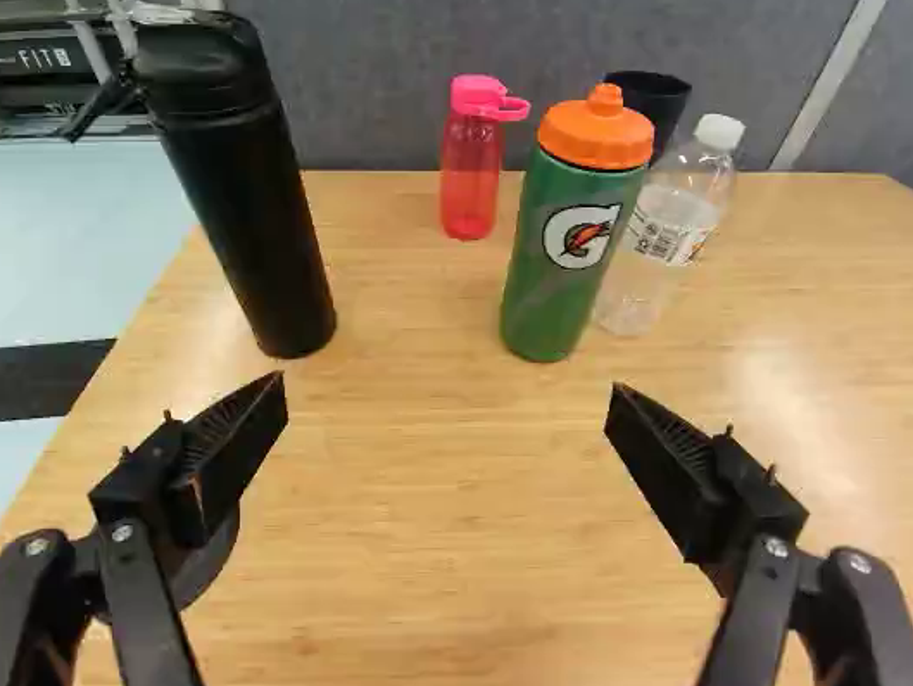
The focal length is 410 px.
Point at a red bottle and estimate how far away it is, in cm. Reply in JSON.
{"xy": [470, 178], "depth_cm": 44.4}
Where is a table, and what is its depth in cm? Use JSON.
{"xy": [447, 520], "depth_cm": 26.0}
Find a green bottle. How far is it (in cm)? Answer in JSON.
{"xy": [556, 280], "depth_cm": 29.8}
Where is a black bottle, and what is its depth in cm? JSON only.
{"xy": [244, 196], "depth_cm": 24.1}
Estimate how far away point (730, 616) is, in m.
0.088
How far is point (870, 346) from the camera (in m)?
0.387
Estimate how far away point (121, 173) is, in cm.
186.8
